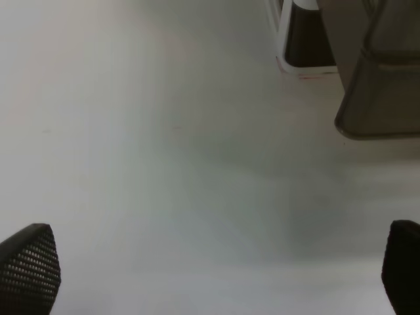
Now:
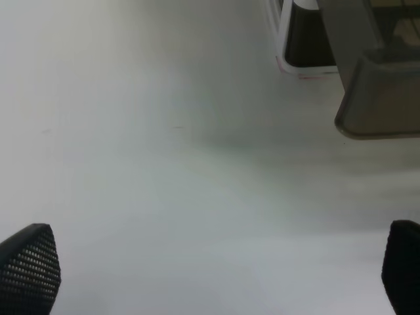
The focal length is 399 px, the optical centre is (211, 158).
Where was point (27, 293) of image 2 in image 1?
on the gripper
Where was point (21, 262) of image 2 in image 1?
on the gripper
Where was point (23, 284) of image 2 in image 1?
on the gripper
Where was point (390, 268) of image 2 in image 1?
on the gripper
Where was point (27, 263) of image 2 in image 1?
on the gripper
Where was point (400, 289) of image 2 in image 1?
on the gripper
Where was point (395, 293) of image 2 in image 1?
on the gripper
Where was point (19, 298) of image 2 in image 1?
on the gripper
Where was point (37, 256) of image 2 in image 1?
on the gripper
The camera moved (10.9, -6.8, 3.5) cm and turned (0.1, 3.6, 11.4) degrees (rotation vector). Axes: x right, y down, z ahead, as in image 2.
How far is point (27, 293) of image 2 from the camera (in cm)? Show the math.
Match in image 1: it moves with the camera, so can't triangulate
Depth ~ 10.5 cm
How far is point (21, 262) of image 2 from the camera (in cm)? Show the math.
Match in image 1: it moves with the camera, so can't triangulate
Depth ~ 10.1 cm
